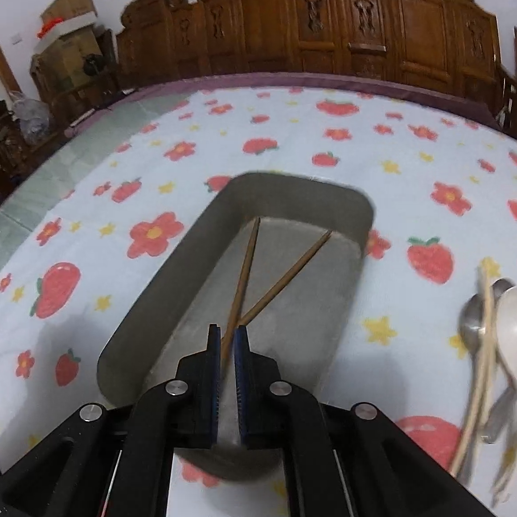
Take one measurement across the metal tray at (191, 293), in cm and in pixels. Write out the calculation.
Physical size ~ 13.4 cm
Edge pixels: (171, 254), (330, 363)
Apparent size = sqrt((330 - 171)**2 + (363 - 254)**2) = 193 px
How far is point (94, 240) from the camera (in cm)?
31.7
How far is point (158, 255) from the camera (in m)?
0.271
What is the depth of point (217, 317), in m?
0.211
